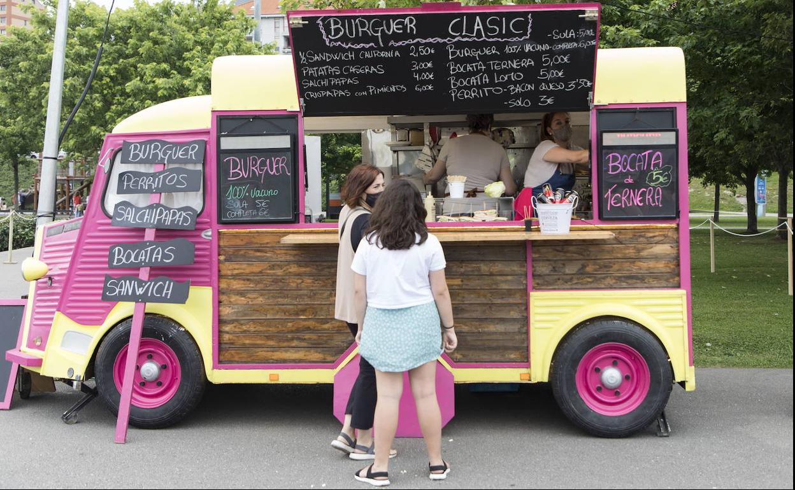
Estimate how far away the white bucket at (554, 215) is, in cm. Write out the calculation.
Edges: (535, 209), (573, 209)
Actual size ≈ 25.3 cm
Apparent size = 573 − 535 = 38 px
Focal length ≈ 820 px
Depth = focal length × actual size / apparent size = 820 × 25.3 / 38 = 545.9 cm
